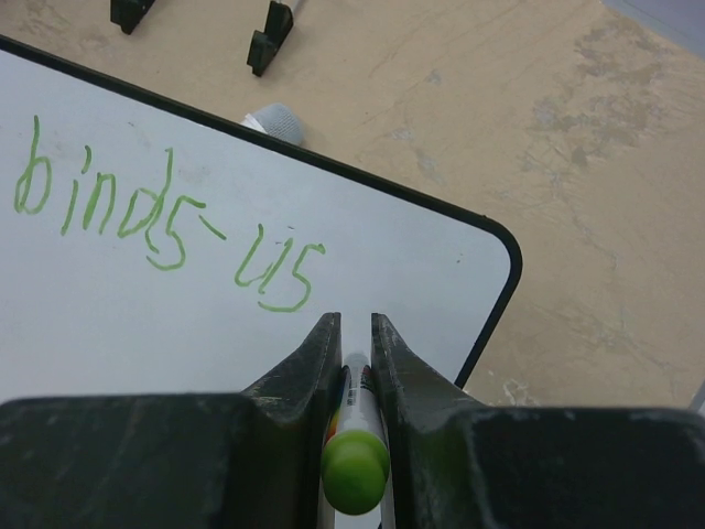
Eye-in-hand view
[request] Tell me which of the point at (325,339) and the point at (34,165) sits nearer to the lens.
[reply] the point at (325,339)
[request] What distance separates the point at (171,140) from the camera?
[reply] roughly 21.3 centimeters
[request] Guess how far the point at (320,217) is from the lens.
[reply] roughly 22.1 centimeters
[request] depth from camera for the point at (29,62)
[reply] roughly 20.3 centimeters
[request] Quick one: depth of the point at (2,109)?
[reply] roughly 20.7 centimeters
